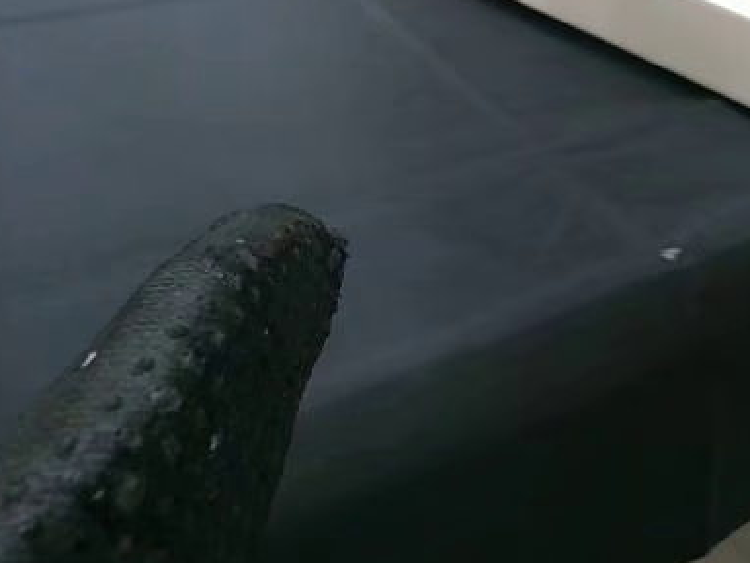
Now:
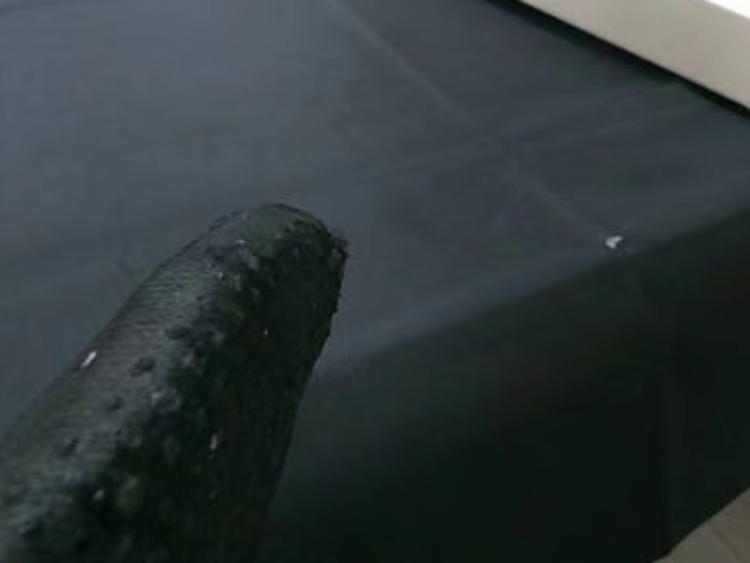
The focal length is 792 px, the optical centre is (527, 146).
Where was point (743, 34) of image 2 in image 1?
out of view
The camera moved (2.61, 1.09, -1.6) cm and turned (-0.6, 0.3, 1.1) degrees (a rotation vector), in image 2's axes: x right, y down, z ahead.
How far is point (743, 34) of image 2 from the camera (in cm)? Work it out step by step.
Match in image 1: out of view, so can't triangulate
Depth ≈ 28.9 cm
